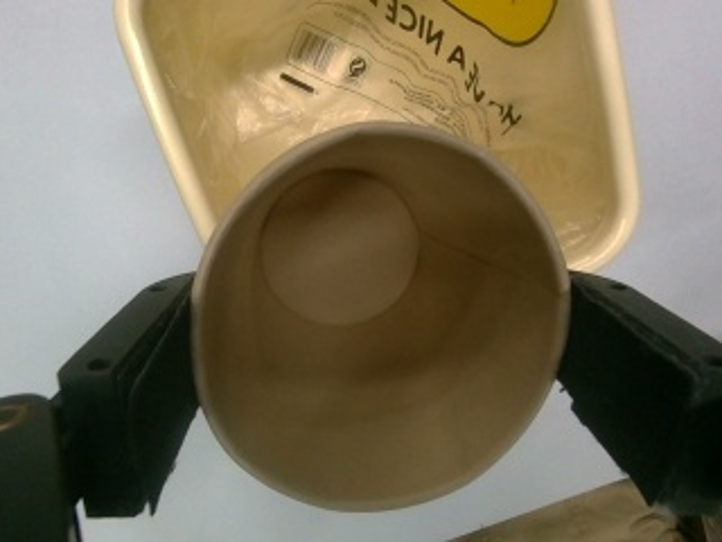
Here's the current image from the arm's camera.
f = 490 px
**Question:** Looking at the tan paper cup at (382, 308), how wide is it?
**Answer:** Best guess: 3 inches.

**Question:** Next, the distance between the cream square bin at (262, 73) and the tan paper cup at (382, 308).
**Answer:** It comes to 7 inches.

**Question:** Is the tan paper cup at (382, 308) farther from the camera than the cream square bin, or is it the other way around?
**Answer:** the cream square bin

